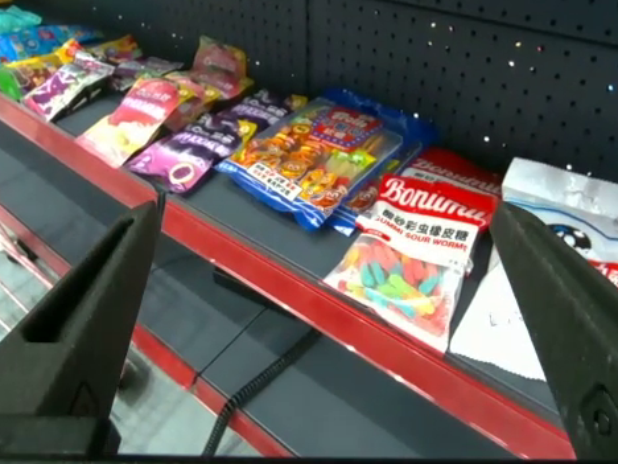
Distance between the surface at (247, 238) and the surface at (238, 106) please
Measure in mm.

271 millimeters

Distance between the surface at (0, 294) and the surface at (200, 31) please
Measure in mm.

803 millimeters

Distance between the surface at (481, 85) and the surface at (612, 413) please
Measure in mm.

521 millimeters

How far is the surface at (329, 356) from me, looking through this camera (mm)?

850 millimeters

